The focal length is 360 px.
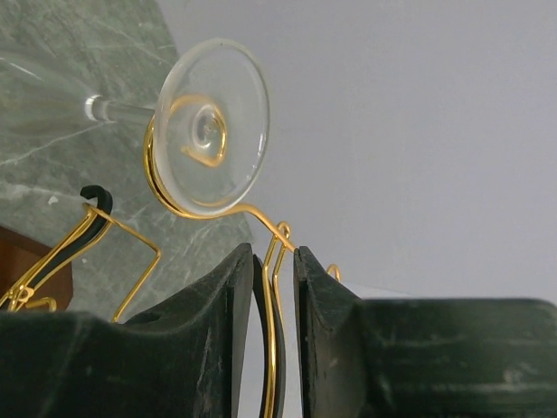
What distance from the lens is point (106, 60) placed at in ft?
1.286

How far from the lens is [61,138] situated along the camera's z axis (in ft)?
1.176

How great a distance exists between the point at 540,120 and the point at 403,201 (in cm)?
19.0

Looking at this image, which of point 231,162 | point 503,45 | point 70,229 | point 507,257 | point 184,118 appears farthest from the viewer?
point 507,257

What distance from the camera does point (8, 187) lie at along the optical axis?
0.320 metres

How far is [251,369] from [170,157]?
53.6cm

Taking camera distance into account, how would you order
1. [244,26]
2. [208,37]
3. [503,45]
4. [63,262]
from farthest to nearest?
1. [208,37]
2. [244,26]
3. [503,45]
4. [63,262]

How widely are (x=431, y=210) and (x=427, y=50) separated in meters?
0.222

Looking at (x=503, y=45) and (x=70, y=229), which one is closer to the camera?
(x=503, y=45)

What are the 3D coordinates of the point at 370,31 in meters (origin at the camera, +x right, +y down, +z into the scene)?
(0.098, -0.190, 0.374)

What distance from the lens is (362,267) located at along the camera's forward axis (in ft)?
2.063

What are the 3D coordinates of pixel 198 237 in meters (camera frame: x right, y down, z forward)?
(-0.127, 0.045, 0.571)

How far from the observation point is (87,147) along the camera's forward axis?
0.383 meters

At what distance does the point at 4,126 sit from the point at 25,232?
98 millimetres

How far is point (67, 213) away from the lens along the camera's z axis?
1.219ft

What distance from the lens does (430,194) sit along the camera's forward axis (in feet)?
1.573

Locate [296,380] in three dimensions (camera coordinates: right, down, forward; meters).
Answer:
(0.028, 0.272, 0.563)

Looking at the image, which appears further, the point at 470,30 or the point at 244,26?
the point at 244,26

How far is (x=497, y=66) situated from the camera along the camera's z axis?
13.62 inches

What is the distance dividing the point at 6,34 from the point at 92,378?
38.5 centimetres

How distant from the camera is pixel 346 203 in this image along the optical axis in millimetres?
554

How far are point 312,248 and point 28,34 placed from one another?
49.6 cm

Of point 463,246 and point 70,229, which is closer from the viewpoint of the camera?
point 70,229
